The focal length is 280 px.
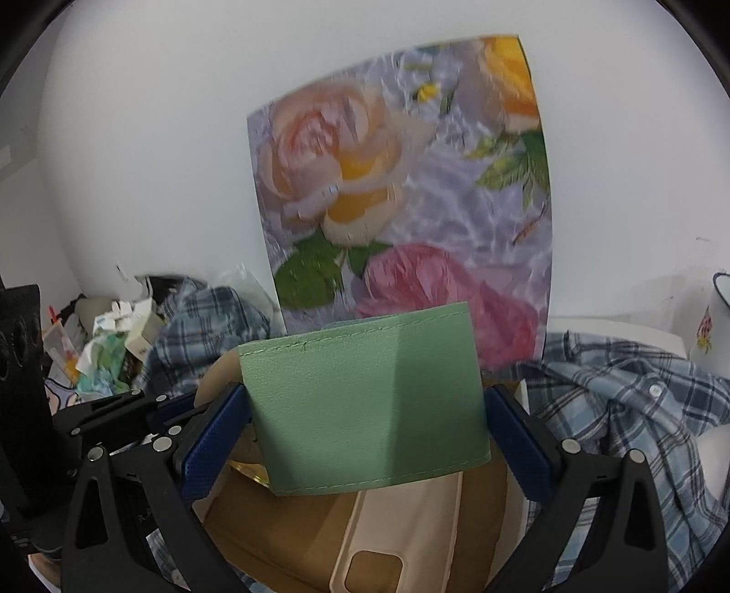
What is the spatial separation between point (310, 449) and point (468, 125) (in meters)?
0.230

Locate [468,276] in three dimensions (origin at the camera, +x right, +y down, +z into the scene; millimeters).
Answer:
(86, -24, 219)

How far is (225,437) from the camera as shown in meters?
0.084

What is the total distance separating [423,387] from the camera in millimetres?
102

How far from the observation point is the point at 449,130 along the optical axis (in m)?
0.179

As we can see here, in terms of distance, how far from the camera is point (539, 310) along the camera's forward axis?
0.199 metres

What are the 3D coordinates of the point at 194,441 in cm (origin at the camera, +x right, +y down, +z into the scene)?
(-5.3, 4.3, 6.8)

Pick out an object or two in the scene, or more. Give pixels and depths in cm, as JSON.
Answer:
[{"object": "green wallet", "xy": [365, 402], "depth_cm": 10.2}, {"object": "beige phone case", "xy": [393, 534], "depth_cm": 14.2}]

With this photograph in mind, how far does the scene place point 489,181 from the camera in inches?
7.17

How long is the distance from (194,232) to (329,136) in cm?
33.7

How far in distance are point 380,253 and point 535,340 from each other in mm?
159

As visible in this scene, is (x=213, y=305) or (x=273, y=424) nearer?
(x=273, y=424)

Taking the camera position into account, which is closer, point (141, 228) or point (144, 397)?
point (144, 397)

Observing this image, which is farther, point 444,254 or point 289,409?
point 444,254

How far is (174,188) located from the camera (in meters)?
0.384

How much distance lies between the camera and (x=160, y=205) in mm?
425

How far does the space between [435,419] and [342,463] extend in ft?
0.133

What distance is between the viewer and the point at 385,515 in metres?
0.155
